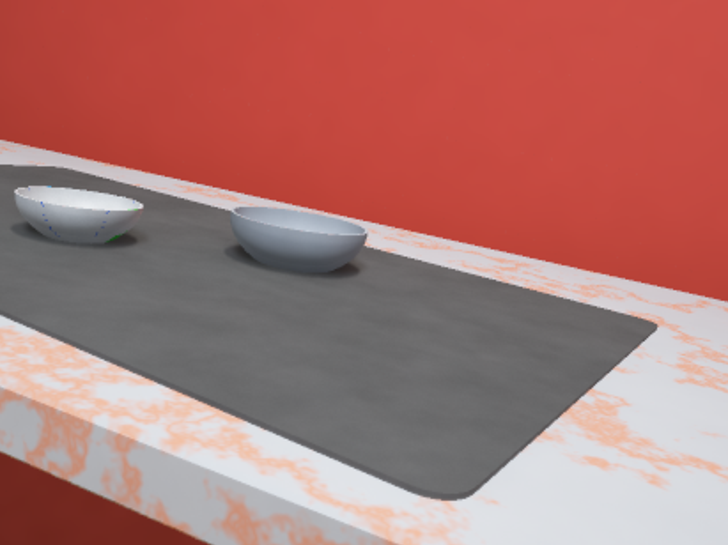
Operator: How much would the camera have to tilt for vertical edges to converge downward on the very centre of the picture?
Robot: 79°.
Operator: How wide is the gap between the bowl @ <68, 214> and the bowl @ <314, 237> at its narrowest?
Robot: 0.06 meters.
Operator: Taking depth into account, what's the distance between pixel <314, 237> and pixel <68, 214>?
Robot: 0.15 meters.
